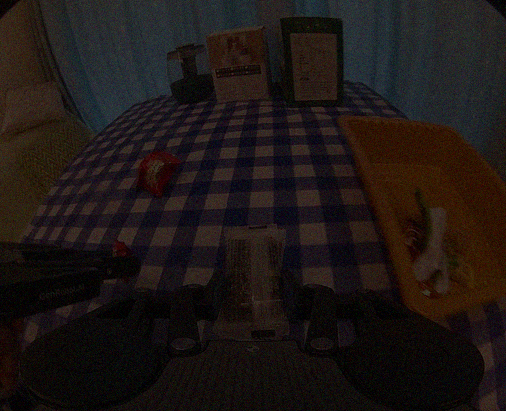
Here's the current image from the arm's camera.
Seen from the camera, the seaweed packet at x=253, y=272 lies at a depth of 13.9 centimeters.
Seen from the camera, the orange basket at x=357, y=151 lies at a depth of 22.4 centimeters.
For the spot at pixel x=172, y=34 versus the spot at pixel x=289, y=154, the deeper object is the spot at pixel x=172, y=34.
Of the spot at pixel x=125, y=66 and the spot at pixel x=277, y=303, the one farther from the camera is the spot at pixel x=125, y=66.
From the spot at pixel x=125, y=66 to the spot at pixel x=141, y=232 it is 101.0 centimeters.
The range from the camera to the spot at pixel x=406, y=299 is 12.0 centimeters.
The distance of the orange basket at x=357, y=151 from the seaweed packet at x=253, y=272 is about 17.3 centimeters.
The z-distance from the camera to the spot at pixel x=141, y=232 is 27.2 centimeters.
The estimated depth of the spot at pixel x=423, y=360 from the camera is 4.1 centimeters.
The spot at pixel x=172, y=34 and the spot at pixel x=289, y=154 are 79.8 centimeters apart.
